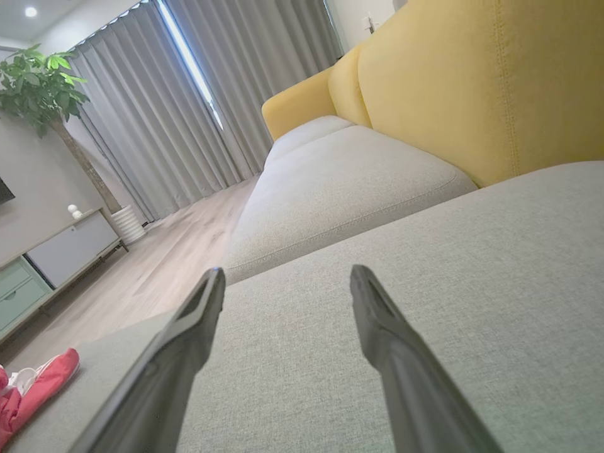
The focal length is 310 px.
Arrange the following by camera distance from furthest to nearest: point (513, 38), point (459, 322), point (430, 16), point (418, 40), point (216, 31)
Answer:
point (216, 31), point (418, 40), point (430, 16), point (513, 38), point (459, 322)

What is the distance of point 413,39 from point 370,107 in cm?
72.4

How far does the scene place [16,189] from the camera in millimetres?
2432

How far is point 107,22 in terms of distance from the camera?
10.474 feet

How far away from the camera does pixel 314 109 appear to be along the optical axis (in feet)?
8.988

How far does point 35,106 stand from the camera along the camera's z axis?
8.828ft

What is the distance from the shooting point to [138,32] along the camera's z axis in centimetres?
328.8

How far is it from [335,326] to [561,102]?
50.3 cm

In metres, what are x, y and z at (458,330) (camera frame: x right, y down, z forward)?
(0.116, 0.078, 0.230)

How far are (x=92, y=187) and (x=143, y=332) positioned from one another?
3.571m

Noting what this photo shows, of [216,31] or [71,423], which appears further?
[216,31]

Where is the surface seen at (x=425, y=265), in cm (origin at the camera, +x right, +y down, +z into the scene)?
(12.4, 3.9, 31.6)

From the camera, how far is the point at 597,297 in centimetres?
21.3

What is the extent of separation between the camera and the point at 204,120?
3.616m

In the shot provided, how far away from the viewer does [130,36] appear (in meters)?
3.304

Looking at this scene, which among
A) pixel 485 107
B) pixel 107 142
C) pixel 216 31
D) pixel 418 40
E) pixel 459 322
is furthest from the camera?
pixel 107 142

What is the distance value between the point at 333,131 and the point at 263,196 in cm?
87.3

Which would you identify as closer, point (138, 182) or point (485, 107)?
point (485, 107)

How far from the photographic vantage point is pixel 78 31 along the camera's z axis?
10.496 feet

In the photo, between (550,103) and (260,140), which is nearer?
(550,103)

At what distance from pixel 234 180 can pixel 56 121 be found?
186.3 cm

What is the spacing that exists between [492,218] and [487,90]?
290mm

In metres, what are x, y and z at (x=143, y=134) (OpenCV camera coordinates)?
(-1.886, -1.087, 3.645)
